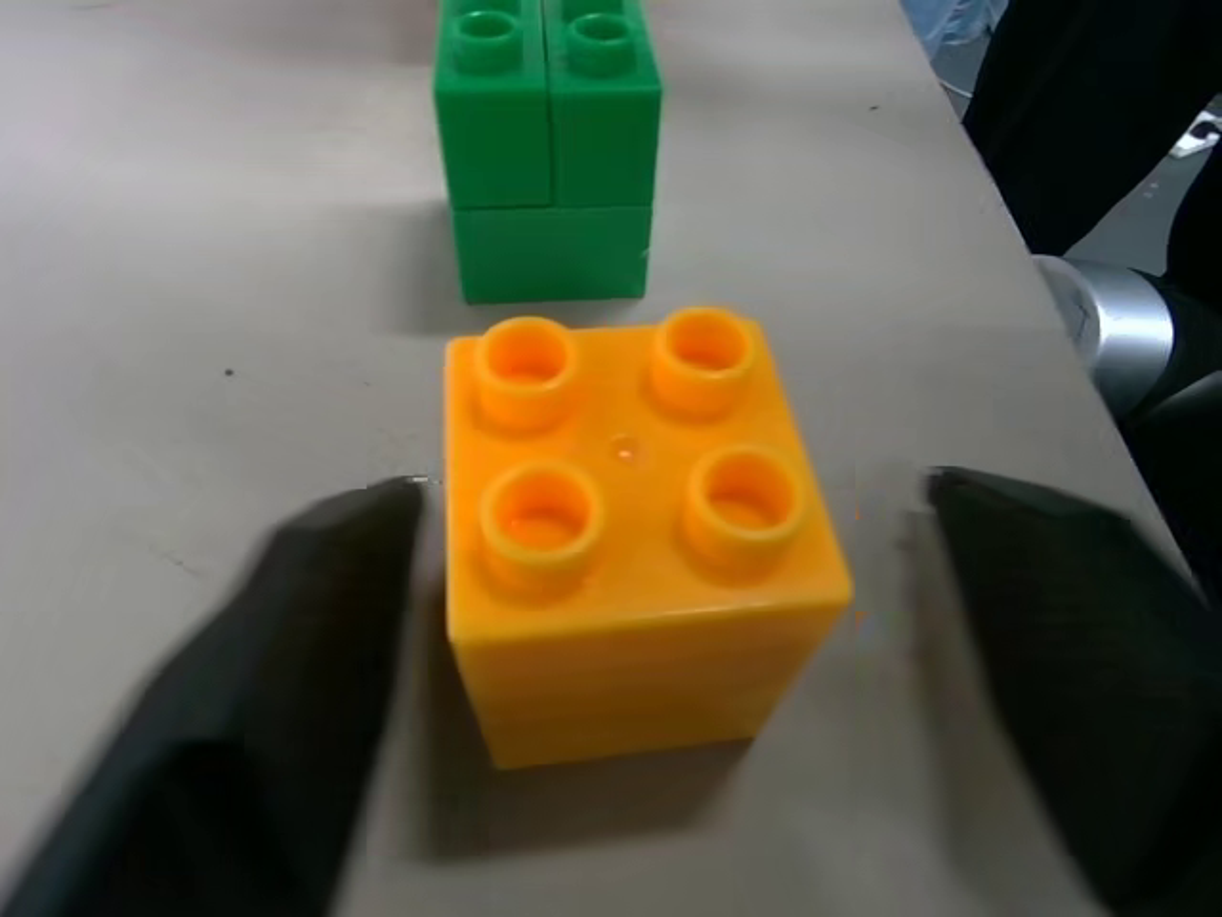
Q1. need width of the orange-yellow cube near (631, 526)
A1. 0.034 meters

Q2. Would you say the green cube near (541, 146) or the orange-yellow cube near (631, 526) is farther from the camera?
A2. the green cube

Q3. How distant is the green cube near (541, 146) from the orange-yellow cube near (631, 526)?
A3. 0.062 meters

